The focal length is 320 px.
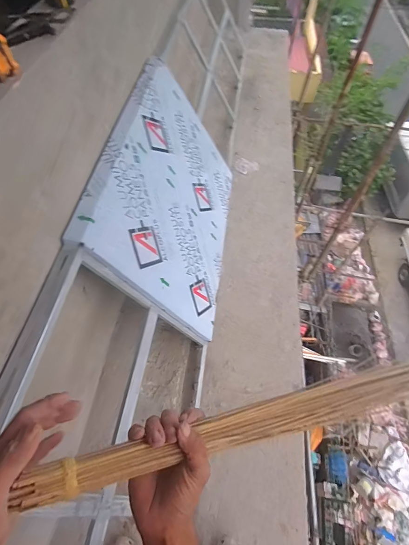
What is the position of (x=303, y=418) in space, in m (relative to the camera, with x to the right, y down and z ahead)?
(0.138, 0.203, 0.441)

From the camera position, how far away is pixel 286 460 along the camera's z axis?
1224 mm

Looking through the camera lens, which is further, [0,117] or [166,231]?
[166,231]

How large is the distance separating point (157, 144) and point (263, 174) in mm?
938

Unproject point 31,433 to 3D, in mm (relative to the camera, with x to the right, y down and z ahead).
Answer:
(-160, 149, 294)

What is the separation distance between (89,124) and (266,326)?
1114mm

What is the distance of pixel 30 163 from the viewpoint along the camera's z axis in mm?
808

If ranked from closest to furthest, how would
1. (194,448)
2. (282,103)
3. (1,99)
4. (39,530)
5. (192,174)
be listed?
(194,448) < (1,99) < (39,530) < (192,174) < (282,103)

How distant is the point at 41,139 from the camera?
822mm

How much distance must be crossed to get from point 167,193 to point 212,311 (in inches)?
22.21

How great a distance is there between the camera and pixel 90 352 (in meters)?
1.22

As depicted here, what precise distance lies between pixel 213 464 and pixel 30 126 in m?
1.22

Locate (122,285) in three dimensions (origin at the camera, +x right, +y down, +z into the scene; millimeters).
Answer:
(-279, 43, 1076)

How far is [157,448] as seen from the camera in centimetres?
33.4

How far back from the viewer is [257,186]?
196.6 cm

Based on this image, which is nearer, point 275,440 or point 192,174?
point 275,440

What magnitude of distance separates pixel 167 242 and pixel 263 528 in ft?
3.56

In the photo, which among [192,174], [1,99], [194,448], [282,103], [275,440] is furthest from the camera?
[282,103]

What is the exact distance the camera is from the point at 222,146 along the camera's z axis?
7.482 feet

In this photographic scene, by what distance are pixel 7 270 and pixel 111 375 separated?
76.7 cm

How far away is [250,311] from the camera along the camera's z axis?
1.51 m

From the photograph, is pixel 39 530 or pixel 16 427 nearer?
pixel 16 427

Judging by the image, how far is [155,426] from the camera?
346 millimetres
